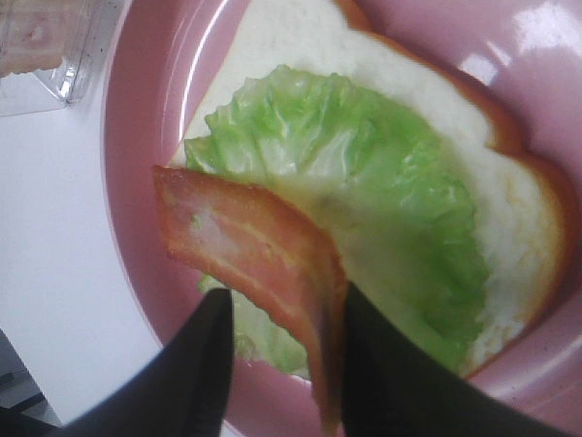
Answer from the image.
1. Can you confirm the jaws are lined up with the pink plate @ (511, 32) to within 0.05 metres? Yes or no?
no
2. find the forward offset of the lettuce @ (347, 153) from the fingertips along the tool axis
0.037 metres
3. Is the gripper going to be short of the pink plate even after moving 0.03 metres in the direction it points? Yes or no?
yes
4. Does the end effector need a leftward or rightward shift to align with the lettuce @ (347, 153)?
right
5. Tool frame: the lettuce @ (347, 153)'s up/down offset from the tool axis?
up: 0.032 metres
